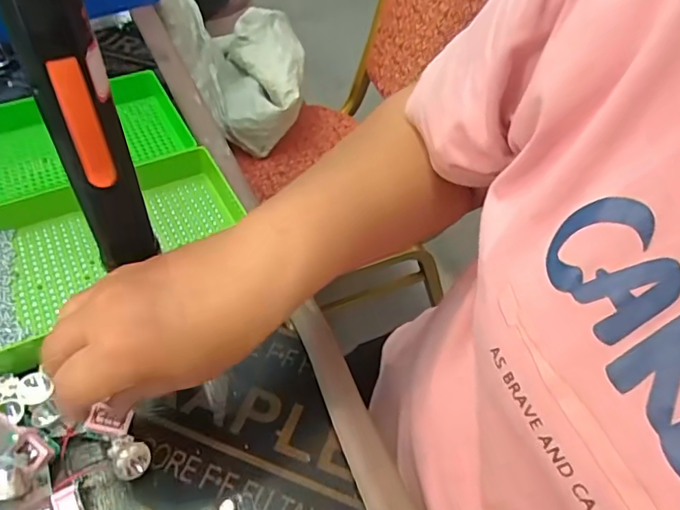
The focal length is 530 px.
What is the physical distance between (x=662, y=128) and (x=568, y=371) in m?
0.094

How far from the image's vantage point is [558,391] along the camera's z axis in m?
0.214

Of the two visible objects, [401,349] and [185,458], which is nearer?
[185,458]

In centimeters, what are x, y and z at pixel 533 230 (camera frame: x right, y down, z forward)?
(8.0, -1.0, 23.0)

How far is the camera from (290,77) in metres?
0.940

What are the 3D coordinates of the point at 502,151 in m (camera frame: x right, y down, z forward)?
(0.085, -0.055, 0.291)

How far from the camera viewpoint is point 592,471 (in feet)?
0.675

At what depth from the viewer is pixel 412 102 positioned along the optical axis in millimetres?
358

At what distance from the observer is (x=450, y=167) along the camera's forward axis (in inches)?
12.66

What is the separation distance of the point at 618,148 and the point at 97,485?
334 mm

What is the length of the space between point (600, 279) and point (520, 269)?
3.2cm

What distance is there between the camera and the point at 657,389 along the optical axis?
0.194 metres

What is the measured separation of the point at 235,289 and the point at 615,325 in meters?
0.162

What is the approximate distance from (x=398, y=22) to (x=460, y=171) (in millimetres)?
746

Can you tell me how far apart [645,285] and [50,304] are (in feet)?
1.255

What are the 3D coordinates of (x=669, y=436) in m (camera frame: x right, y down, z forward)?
(0.112, 0.063, 0.190)

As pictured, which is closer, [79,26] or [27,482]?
[79,26]

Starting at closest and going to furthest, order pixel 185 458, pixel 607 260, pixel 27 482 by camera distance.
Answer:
pixel 607 260, pixel 27 482, pixel 185 458

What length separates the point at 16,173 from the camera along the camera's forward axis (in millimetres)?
476

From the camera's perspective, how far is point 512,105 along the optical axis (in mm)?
281

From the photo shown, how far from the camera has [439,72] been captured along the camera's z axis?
34.3 centimetres

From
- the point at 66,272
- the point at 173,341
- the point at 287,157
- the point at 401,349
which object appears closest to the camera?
the point at 173,341

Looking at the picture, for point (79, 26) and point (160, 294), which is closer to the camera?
point (79, 26)
